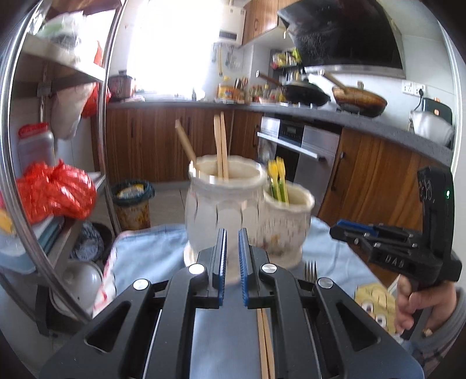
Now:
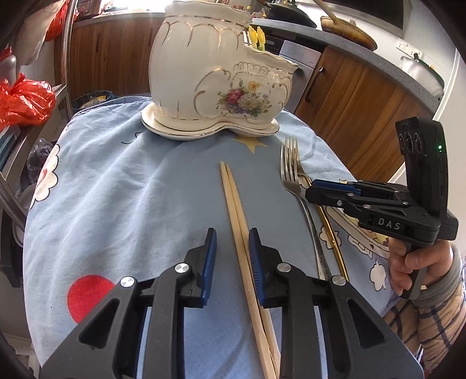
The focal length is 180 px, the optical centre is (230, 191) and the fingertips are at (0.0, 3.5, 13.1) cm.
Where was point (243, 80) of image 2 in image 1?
[266, 236]
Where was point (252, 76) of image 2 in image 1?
[273, 231]
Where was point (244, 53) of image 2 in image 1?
[265, 211]
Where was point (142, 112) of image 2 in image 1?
[184, 252]
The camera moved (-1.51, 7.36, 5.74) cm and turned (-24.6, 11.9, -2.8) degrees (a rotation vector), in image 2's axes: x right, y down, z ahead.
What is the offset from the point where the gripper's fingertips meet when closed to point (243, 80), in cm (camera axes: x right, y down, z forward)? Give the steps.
In image 1: (266, 236)
Lens distortion: too large to triangulate
Depth ~ 15.4 cm
Right of the camera ~ 1.3 cm
Down from the camera ~ -11.1 cm
From the fingertips = (right, down, depth) - fingertips = (1.3, -11.1, 15.4) - (0.0, 3.5, 13.1) = (1.3, -14.6, 2.3) cm
Between the fingers? no
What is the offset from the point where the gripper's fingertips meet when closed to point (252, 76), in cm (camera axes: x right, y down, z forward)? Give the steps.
In image 1: (273, 231)
Lens distortion: too large to triangulate
Depth ~ 15.5 cm
Right of the camera ~ 2.1 cm
Down from the camera ~ -11.6 cm
From the fingertips = (right, down, depth) - fingertips = (2.1, -11.6, 15.5) - (0.0, 3.5, 13.1) = (2.1, -15.1, 2.4) cm
Between the fingers? no
